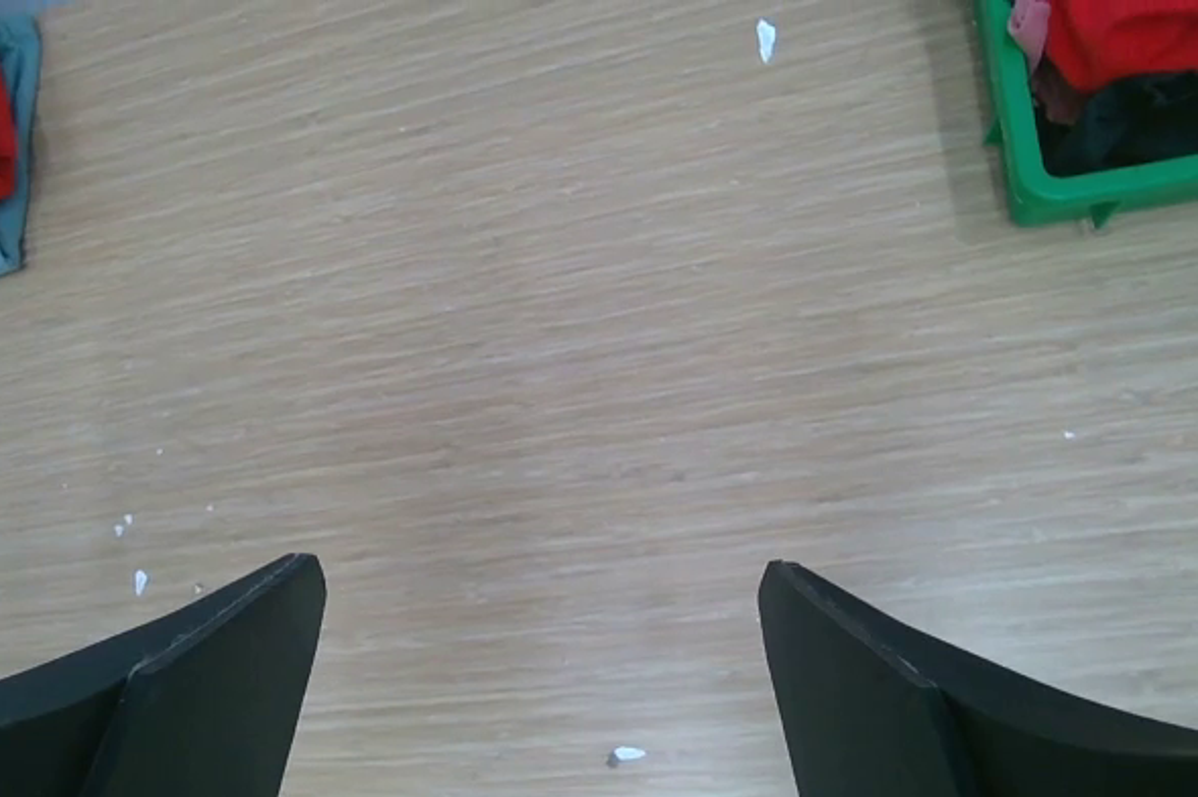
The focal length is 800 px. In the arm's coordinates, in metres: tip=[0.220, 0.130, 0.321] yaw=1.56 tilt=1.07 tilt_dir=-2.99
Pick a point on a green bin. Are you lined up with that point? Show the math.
Green bin: pixel (1060, 188)
Spot straight below the gripper: (699, 615)
Offset right in the image: about 0.179 m
Offset up in the image: about 0.198 m
Image right, in the arm's axes = (cos(yaw), sin(yaw)) = (cos(1.56), sin(1.56)) = (0.011, 1.000)
Image up, in the arm's axes = (-sin(yaw), cos(yaw)) = (-1.000, 0.011)
Move = offset right * image right + offset up * image up = 0.179 * (0.011, 1.000) + 0.198 * (-1.000, 0.011) = (-0.196, 0.181) m
Goal = tip + move = (0.220, 0.130) + (-0.196, 0.181) = (0.024, 0.311) m
Distance to move = sqrt((-0.196)^2 + 0.181^2) = 0.267 m
Lined up (within 0.02 m)? 0.267 >= 0.02, so no
